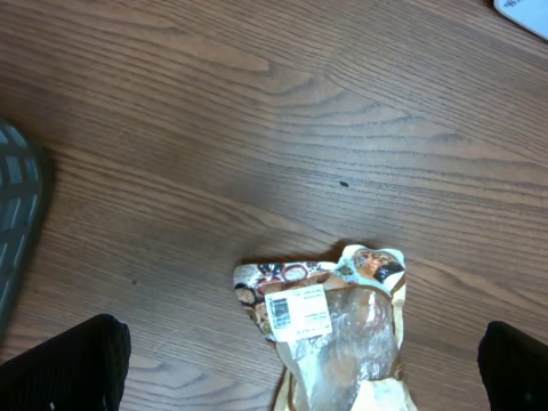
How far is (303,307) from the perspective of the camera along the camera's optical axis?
30.3cm

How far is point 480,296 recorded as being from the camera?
34.7 centimetres

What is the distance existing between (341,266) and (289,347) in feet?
0.263

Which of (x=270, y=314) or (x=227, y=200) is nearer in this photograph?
(x=270, y=314)

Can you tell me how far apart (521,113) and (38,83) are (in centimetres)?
42.3

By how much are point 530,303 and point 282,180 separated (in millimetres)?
276

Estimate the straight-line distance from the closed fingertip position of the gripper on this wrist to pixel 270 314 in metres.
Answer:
0.220

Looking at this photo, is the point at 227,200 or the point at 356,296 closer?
the point at 356,296

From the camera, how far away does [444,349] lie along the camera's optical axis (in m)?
0.352

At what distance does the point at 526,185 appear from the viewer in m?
0.335

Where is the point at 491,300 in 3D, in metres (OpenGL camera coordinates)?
(0.214, -0.094, -0.347)

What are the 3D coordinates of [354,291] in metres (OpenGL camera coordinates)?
(0.068, -0.073, -0.309)

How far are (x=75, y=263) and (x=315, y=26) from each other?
0.291 m

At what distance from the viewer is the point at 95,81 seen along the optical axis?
317mm

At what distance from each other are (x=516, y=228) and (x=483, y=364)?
1.012 ft

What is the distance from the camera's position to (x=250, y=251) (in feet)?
1.103

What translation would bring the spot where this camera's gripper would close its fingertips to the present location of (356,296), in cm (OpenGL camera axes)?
(6.4, -4.3, -21.3)

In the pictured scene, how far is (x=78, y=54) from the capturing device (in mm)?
314

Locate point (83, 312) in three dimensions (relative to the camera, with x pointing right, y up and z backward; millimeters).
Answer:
(-168, -95, -340)

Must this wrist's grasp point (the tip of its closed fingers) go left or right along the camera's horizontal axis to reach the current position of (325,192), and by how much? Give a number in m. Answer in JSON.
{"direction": "right", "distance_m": 0.041}

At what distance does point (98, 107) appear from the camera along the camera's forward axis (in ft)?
1.047

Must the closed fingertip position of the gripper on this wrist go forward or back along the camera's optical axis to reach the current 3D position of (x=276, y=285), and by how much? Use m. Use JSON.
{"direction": "forward", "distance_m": 0.213}

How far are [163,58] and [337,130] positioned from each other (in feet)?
0.519

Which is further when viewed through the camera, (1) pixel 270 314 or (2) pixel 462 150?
(2) pixel 462 150

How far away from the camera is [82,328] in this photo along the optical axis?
86 millimetres
